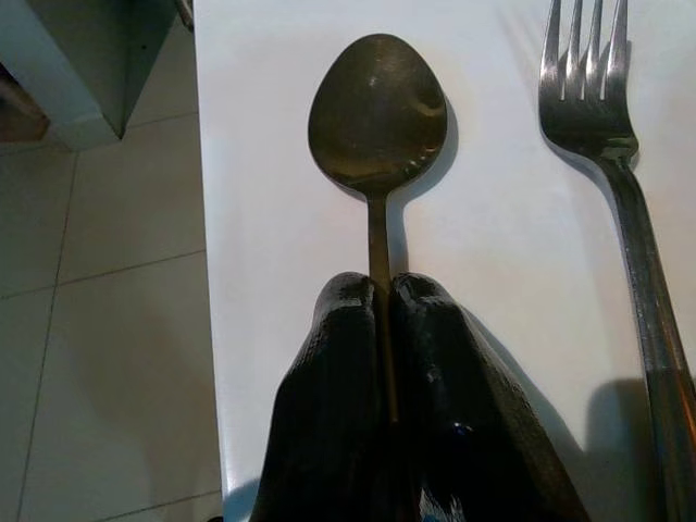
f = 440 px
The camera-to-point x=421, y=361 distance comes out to 6.8 centimetres.
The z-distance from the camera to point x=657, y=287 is 9.9 centimetres.
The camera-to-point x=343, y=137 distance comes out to 13.2 centimetres.
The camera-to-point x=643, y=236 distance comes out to 10.5 centimetres.
